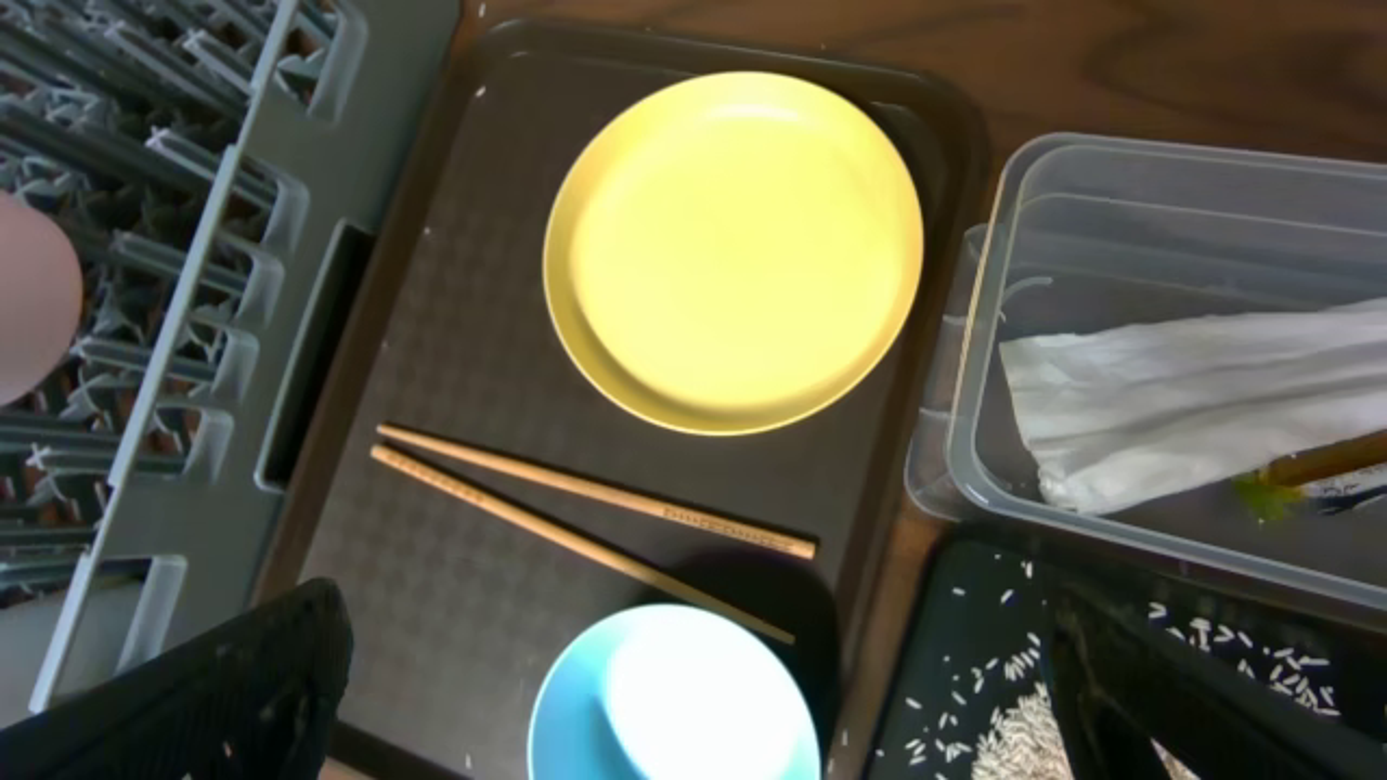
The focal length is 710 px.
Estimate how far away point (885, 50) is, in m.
0.37
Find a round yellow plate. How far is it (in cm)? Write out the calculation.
Pixel: (733, 241)
Edges: (598, 388), (868, 118)
Apparent size = √((868 − 598)² + (388 − 118)²) = 382 px
Real size ≈ 18.8 cm
Depth = focal length × real size / apparent size = 710 × 18.8 / 382 = 34.9 cm
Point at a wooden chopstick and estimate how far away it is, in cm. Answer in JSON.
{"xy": [783, 542], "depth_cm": 33.0}
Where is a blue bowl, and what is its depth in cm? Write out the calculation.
Pixel: (614, 733)
Edges: (540, 692), (798, 692)
Apparent size = 798 − 540 = 258 px
Real size ≈ 11.1 cm
Depth = focal length × real size / apparent size = 710 × 11.1 / 258 = 30.5 cm
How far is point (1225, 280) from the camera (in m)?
0.30
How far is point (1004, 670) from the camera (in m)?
0.30
